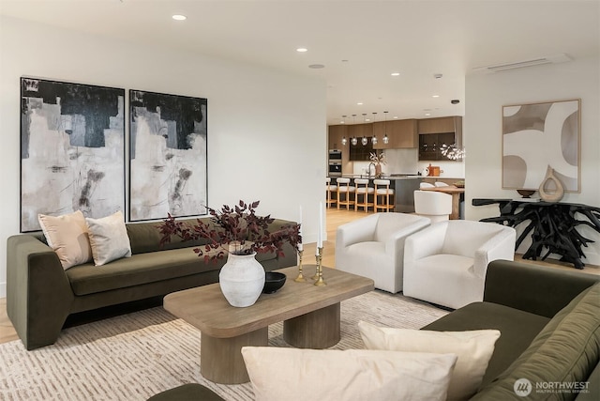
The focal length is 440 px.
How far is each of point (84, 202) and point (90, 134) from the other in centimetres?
68

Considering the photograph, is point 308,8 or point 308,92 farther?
point 308,92

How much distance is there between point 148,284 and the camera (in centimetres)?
353

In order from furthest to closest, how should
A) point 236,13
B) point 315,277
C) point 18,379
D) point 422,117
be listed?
point 422,117, point 236,13, point 315,277, point 18,379

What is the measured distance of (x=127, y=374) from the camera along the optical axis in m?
2.63

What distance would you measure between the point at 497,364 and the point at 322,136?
5.37m

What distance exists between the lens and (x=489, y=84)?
627cm

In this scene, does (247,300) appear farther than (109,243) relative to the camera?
No

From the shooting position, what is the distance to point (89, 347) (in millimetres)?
3021

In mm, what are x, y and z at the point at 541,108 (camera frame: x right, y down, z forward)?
(3202, -1219, 5785)

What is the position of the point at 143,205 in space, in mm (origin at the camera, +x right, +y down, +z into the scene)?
(-1705, 51, 4766)

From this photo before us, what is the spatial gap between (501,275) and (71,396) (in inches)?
102

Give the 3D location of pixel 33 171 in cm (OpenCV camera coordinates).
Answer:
(-247, -27, 404)

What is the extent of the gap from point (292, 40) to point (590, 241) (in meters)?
4.38

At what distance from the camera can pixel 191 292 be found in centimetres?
286

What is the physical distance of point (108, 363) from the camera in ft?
9.07

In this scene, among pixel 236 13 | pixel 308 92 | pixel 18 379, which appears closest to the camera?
pixel 18 379

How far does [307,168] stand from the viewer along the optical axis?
6691 mm

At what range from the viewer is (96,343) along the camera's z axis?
3.09 meters

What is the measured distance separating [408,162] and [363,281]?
35.6 ft

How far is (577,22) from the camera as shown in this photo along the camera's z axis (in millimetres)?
4055

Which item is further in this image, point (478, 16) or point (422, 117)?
point (422, 117)

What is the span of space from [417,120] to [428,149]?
0.92m
